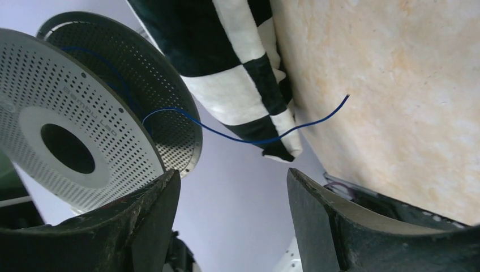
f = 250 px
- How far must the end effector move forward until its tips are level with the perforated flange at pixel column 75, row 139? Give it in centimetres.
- 5.0 cm.
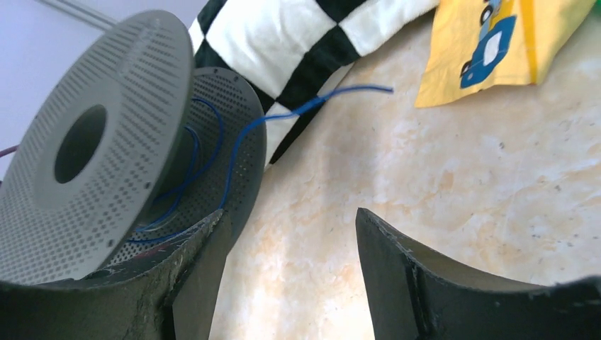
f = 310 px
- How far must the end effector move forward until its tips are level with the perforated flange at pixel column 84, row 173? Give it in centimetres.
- 3.0 cm.
